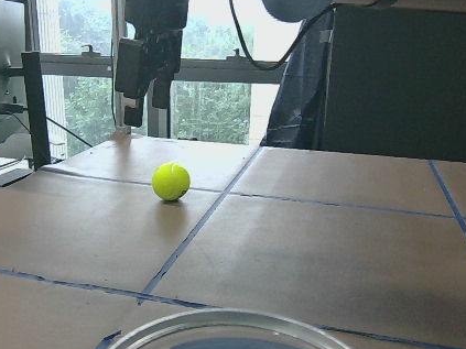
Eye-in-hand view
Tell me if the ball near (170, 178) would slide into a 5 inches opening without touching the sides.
Yes

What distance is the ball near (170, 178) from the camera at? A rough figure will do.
88 centimeters

